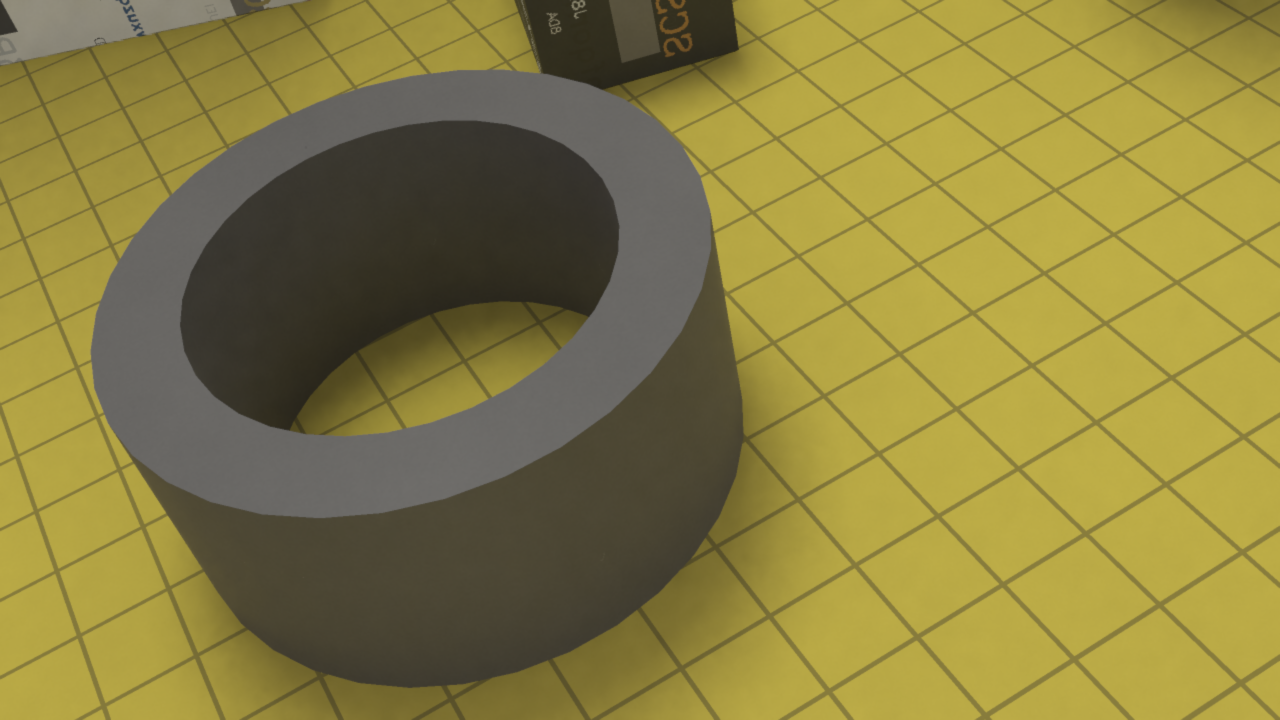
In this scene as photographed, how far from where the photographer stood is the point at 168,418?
0.24 metres

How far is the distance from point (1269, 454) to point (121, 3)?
30.5 centimetres

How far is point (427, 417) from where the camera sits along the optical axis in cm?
29.4

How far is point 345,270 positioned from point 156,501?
5.8cm

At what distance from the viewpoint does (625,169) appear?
0.854 ft

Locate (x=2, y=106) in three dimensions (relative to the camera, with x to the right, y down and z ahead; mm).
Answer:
(-168, -67, 395)

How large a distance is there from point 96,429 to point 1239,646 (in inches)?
8.65

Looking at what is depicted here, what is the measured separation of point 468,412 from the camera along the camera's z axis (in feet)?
0.74

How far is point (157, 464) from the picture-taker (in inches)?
9.07

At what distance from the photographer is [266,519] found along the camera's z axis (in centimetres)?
22.1

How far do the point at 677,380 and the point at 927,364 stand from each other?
68 mm

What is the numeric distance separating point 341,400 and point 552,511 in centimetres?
8.9

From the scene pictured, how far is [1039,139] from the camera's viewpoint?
32.0 cm

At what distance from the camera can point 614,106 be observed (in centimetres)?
27.3

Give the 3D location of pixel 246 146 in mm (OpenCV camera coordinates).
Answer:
(-74, -40, 283)

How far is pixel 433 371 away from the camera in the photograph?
0.30 meters

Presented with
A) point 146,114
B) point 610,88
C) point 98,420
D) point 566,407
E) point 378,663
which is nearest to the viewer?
point 566,407

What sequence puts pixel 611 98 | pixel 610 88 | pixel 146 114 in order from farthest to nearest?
pixel 146 114, pixel 610 88, pixel 611 98

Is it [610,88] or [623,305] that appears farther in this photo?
[610,88]

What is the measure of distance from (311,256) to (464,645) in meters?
0.09

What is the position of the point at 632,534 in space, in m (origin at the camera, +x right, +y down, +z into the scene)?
(-0.001, 0.028, 0.243)

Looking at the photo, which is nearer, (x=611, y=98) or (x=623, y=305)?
(x=623, y=305)

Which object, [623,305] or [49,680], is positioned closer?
[623,305]
